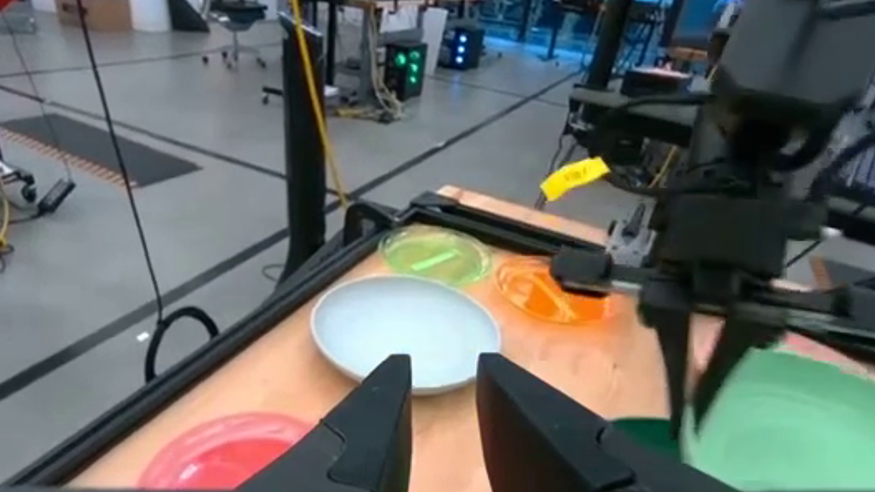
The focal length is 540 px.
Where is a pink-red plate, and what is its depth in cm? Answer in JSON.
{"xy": [228, 447], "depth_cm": 42.9}
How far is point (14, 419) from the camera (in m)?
1.49
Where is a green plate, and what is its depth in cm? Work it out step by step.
Location: (430, 253)
Endpoints: (383, 242), (490, 267)
Span in the image = √((490 - 383)² + (267 - 242)²) = 110 px
Actual span ≈ 15.2 cm
Distance = focal length × actual span / span in the image = 540 × 15.2 / 110 = 74.6 cm
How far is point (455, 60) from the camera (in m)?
6.09
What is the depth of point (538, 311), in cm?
65.3
